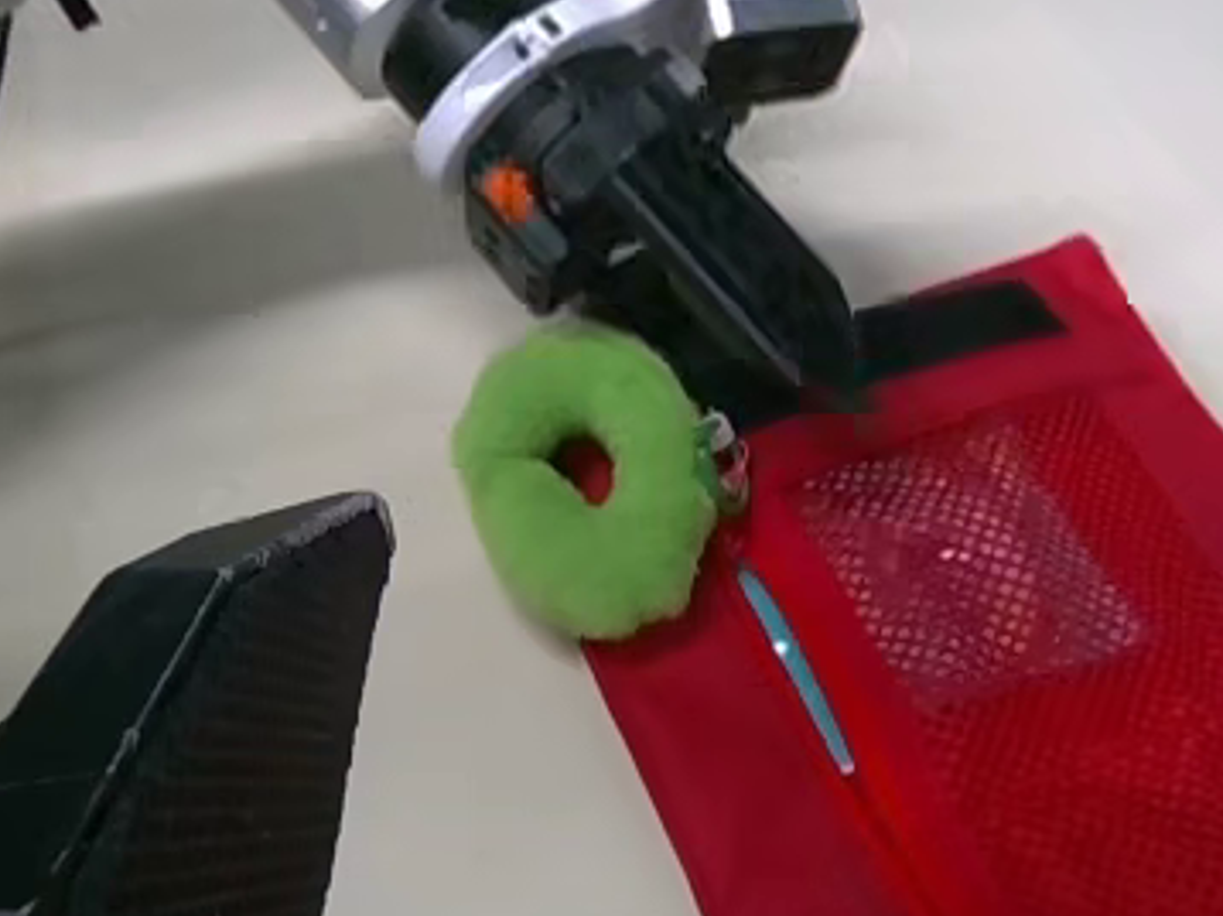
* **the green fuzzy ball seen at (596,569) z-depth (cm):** 29.6
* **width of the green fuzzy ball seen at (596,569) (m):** 0.054
